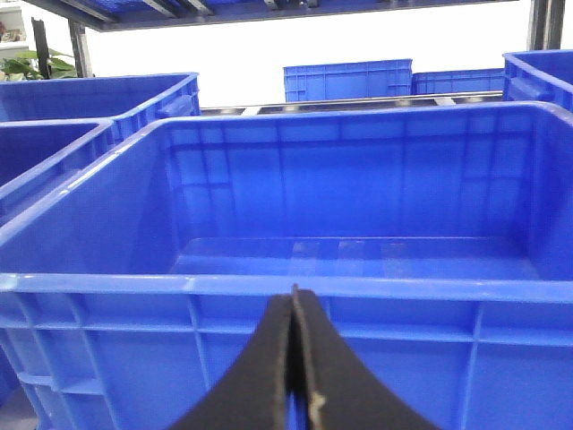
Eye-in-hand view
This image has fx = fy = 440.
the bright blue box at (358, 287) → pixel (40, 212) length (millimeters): 232
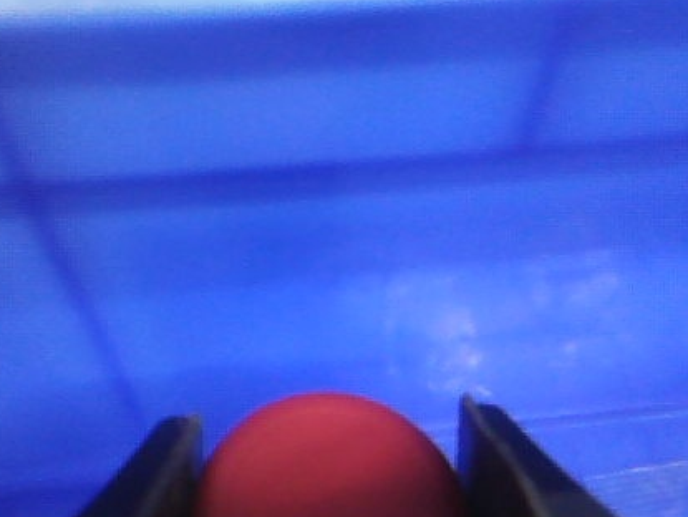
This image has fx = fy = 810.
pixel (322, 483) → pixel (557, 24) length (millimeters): 64
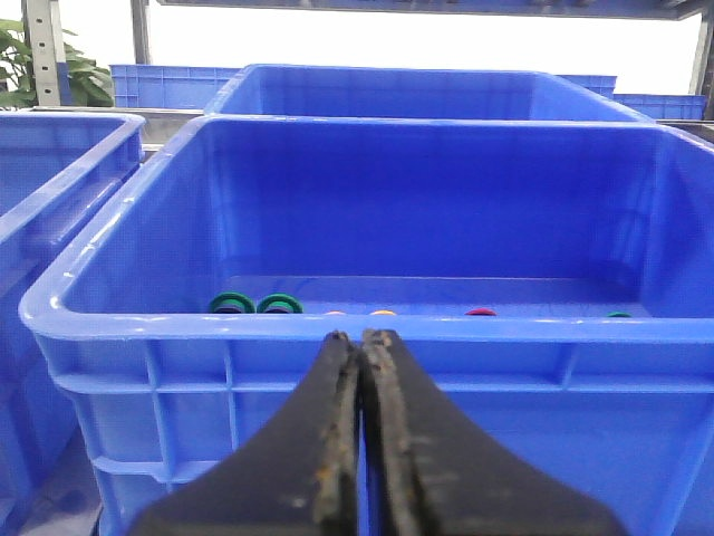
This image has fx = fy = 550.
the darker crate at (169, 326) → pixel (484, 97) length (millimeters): 692
